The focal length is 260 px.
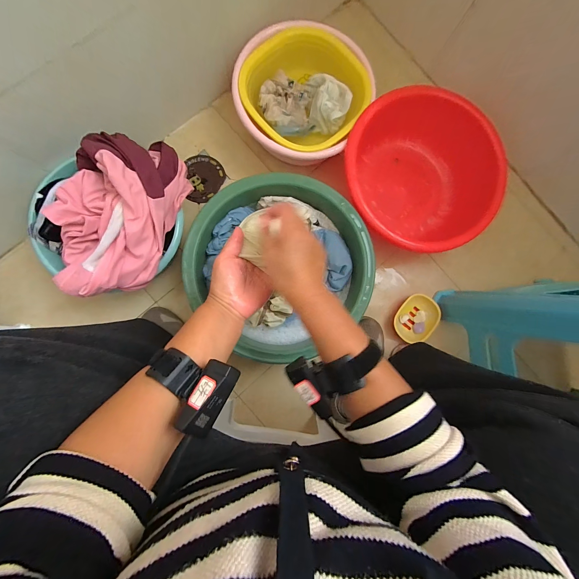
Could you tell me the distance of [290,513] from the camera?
6.40 inches

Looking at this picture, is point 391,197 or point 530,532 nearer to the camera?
point 530,532

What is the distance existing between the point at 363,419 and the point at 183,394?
0.181 metres

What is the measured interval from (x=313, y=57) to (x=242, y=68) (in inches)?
6.51

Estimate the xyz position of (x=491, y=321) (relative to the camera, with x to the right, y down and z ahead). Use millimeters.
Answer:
(414, 65, 532)

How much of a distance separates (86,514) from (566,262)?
111.5 centimetres

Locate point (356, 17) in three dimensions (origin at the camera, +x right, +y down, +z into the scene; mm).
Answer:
(189, -764, 729)

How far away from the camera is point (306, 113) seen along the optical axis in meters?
0.600

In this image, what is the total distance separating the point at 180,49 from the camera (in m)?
0.581

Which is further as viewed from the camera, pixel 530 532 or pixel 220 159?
pixel 220 159

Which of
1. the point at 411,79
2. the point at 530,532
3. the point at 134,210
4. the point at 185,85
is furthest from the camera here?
the point at 411,79

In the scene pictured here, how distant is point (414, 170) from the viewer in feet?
2.310

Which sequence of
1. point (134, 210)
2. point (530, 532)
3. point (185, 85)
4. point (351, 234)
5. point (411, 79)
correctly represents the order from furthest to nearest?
1. point (411, 79)
2. point (185, 85)
3. point (351, 234)
4. point (134, 210)
5. point (530, 532)

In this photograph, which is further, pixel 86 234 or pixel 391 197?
pixel 391 197

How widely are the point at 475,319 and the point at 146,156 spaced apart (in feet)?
2.381

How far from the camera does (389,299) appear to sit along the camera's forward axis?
2.255ft

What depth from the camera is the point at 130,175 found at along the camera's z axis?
1.440 ft

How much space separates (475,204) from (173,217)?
70.2 cm

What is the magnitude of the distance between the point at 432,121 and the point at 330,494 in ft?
2.576

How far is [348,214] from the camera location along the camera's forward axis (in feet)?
1.772

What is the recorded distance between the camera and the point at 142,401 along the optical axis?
0.243 metres

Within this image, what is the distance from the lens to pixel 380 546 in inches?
6.03

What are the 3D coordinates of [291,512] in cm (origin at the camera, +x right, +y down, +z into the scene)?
(0.1, 14.0, 16.4)
